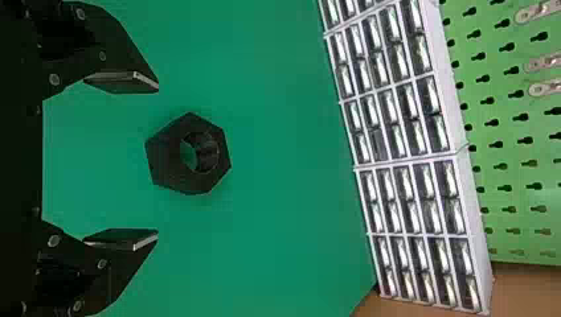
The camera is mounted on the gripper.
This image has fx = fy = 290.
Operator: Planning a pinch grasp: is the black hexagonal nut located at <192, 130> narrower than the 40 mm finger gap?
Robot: No
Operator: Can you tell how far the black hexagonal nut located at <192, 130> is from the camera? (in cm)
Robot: 33.7 cm
